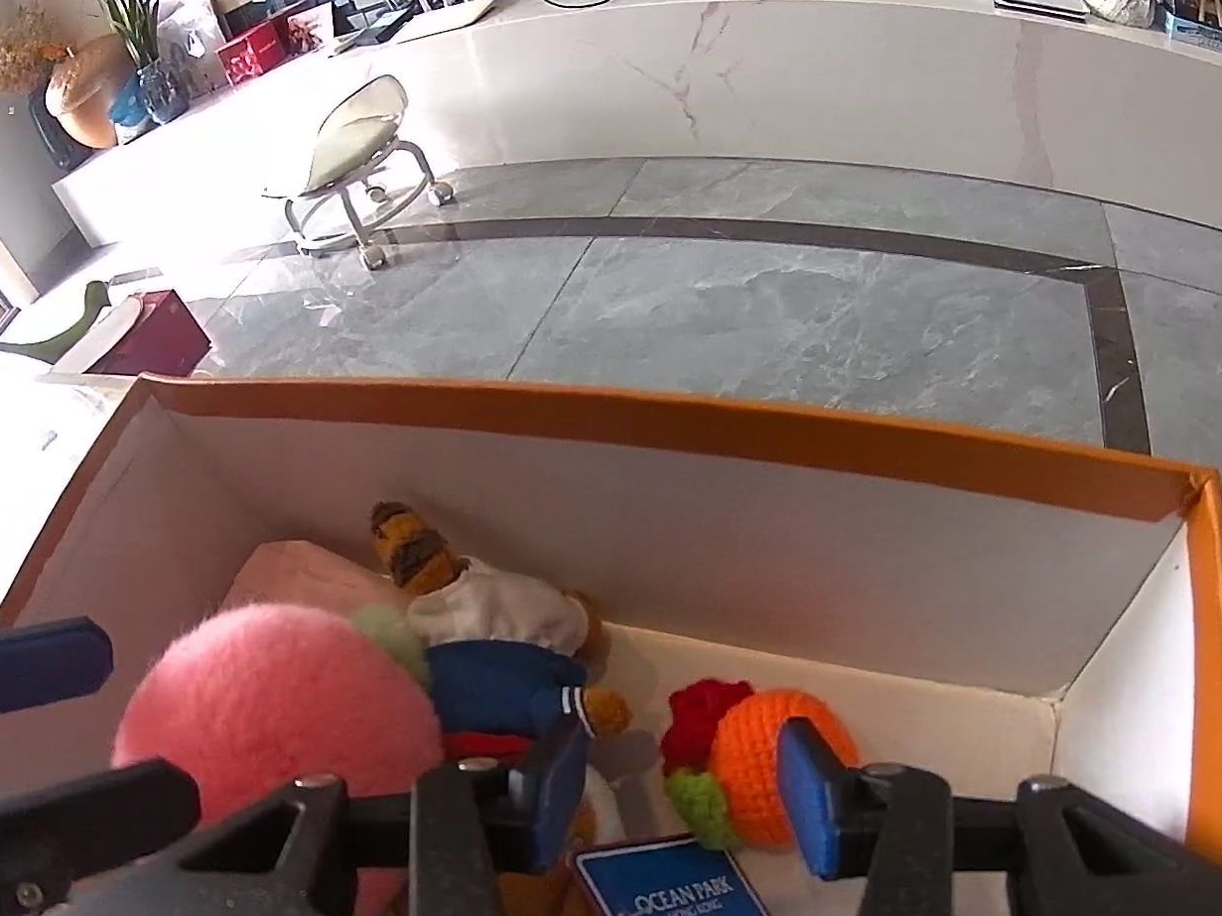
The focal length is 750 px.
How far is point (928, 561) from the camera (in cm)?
16.0
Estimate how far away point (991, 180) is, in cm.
102.8
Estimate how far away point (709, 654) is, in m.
0.23
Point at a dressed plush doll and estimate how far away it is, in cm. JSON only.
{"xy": [499, 664], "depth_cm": 18.2}
